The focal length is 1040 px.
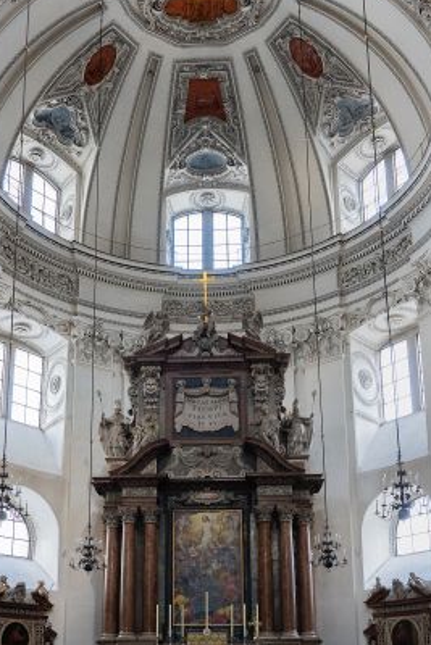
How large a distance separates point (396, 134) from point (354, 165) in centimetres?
232

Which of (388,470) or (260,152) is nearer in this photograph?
(388,470)

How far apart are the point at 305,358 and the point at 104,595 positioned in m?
7.06

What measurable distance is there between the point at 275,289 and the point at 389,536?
6.51 metres

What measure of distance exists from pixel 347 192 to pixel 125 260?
572cm

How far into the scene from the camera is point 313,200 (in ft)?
84.7

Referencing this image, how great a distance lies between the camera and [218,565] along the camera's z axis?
2150 centimetres

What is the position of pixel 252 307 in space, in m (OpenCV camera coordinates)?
(0.92, -0.38, 25.75)

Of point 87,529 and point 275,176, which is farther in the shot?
point 275,176

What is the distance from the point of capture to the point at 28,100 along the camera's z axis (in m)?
23.3

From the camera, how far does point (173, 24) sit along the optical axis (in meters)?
24.8

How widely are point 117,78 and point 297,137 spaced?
4.73m

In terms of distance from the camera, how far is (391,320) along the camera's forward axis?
2302cm

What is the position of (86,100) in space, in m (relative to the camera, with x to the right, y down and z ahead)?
(-3.17, -5.45, 25.24)

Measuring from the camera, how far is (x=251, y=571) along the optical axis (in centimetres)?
2141

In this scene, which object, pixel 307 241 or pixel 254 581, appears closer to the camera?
pixel 254 581

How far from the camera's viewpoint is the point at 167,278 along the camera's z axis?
1022 inches

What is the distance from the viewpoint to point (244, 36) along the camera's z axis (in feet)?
82.2

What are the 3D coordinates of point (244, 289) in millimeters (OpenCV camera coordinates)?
(722, -827, 25925)

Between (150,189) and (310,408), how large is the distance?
23.4ft

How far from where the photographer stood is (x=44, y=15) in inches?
859
